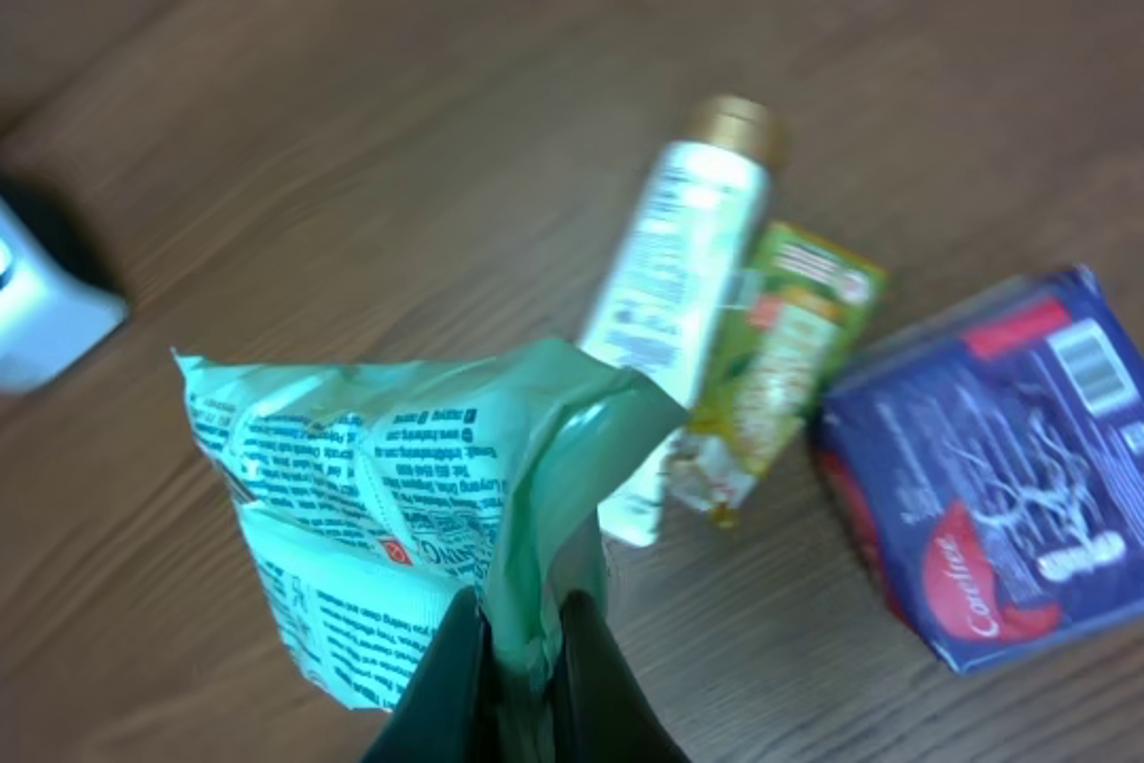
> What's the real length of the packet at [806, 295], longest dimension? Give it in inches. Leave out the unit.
5
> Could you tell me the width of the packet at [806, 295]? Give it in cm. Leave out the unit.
5
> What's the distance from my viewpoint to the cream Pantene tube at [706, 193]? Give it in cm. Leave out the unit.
31
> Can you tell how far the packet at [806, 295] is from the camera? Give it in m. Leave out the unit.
0.30
